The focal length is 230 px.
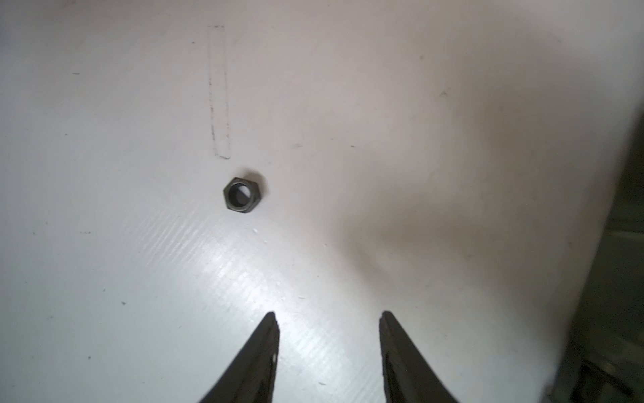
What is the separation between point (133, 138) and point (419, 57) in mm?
209

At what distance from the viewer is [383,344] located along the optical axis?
0.088 metres

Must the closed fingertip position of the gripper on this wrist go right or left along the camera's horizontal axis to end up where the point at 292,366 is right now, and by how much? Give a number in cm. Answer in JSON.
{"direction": "left", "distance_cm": 2.5}

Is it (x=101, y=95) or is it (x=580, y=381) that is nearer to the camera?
(x=580, y=381)

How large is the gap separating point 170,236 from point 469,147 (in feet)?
0.714

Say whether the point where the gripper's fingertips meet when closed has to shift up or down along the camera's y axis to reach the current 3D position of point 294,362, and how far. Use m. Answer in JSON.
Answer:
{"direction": "down", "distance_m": 0.057}

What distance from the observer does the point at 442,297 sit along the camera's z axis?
15.6cm

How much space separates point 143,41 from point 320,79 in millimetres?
130

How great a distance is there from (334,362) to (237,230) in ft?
0.357

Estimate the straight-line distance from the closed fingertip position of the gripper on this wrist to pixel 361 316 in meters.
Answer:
0.072

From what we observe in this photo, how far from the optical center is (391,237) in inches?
6.18

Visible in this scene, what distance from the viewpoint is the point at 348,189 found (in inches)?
6.20

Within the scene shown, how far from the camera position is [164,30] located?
161 millimetres

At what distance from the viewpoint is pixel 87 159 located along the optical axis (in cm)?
16.0

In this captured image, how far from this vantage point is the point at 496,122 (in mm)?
157

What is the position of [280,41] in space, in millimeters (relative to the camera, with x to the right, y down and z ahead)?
(-35, -102, 159)

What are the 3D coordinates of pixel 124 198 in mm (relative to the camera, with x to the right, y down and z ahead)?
(-146, 1, 160)

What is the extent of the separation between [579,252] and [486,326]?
0.079 meters

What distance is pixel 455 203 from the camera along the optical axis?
15.7cm

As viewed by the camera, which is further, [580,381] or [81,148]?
[81,148]

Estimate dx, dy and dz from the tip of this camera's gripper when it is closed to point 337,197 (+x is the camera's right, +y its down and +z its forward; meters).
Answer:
(0.006, -0.049, 0.063)

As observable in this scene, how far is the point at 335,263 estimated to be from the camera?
0.157 metres

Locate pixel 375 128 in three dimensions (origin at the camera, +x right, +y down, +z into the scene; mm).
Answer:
(32, -45, 158)

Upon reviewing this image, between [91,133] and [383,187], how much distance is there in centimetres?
21.1
